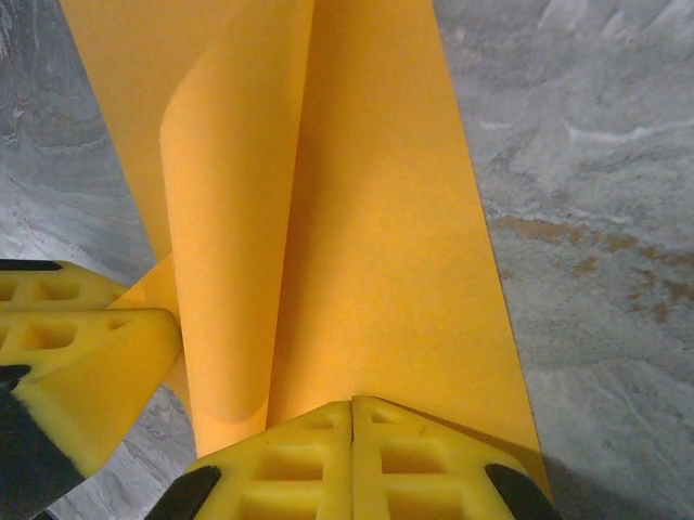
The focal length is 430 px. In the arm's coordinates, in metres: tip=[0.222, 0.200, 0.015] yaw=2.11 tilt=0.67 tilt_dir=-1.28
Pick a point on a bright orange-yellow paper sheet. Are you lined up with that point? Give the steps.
Bright orange-yellow paper sheet: pixel (295, 124)
Going straight down, the gripper lands at: (359, 415)
Offset right in the picture ≈ -0.006 m
Offset up in the picture ≈ 0.063 m
Picture right, in the arm's axes = (cos(yaw), sin(yaw)) = (cos(2.11), sin(2.11)) = (-0.513, 0.858)
Picture up, in the arm's axes = (-sin(yaw), cos(yaw)) = (-0.858, -0.513)
Move = offset right · picture right + offset up · picture up = -0.006 · (-0.513, 0.858) + 0.063 · (-0.858, -0.513) = (-0.051, -0.037) m
Goal = tip + move = (0.222, 0.200) + (-0.051, -0.037) = (0.171, 0.163) m
Length of the move = √((-0.051)² + (-0.037)²) = 0.063 m
Lined up (within 0.02 m)? 0.063 ≥ 0.02, so no
